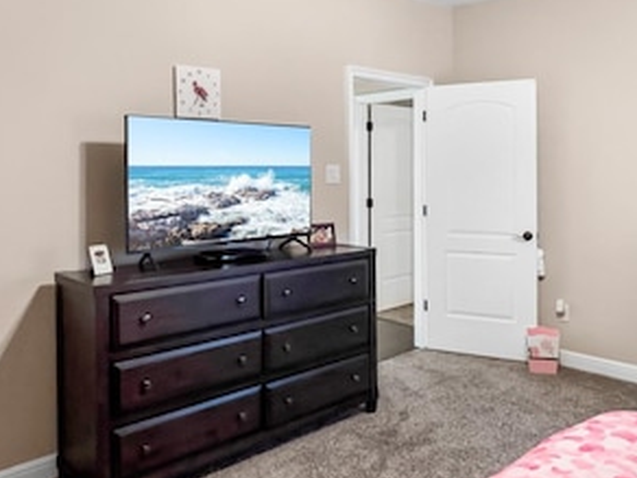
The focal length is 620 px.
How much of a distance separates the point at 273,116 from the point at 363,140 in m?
2.20

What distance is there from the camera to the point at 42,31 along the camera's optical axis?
2717 millimetres

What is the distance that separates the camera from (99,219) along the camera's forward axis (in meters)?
2.98

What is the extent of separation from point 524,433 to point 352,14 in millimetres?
2763

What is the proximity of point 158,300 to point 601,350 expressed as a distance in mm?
3062

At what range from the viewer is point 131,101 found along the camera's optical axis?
303 cm

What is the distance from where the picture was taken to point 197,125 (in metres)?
2.99

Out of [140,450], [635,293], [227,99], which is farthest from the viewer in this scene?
[635,293]

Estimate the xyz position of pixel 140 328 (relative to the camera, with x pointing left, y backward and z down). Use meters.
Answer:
(0.73, -2.59, 0.36)

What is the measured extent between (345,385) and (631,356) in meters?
2.00

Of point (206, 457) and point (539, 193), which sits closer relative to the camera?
point (206, 457)

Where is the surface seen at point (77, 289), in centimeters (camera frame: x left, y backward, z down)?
(100, -262, 20)

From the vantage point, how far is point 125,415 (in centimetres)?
258

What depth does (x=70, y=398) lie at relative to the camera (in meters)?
2.77

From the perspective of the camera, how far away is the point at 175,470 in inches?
108

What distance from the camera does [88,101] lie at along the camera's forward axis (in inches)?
114

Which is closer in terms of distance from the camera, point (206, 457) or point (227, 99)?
point (206, 457)

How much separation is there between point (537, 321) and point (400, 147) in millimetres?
2464

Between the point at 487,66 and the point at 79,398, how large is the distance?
363 centimetres

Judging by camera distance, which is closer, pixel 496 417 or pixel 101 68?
pixel 101 68

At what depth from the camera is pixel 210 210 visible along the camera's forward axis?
3.10 metres

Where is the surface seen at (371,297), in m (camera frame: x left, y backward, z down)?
(-0.30, -3.54, 0.32)

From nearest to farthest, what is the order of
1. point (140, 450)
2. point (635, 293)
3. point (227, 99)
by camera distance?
point (140, 450) → point (227, 99) → point (635, 293)
